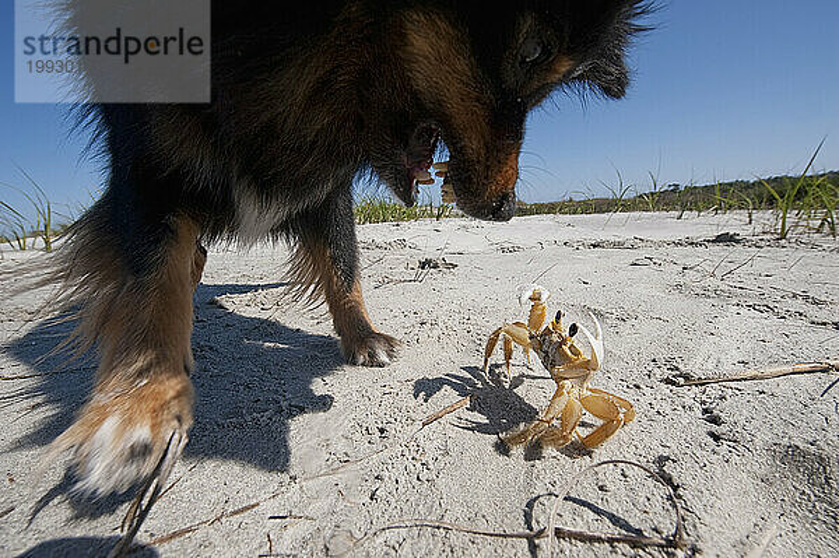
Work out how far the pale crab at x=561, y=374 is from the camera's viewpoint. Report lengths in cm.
It's 33.5 cm away.
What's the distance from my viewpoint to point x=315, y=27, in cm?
I'd estimate 33.4 cm.
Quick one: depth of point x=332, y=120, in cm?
Its depth is about 37.1 cm.
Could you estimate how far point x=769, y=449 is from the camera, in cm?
I'd say 29.3 cm.
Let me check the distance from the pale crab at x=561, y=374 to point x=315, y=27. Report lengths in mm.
Roughly 238 mm.
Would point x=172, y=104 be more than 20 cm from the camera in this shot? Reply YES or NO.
YES.
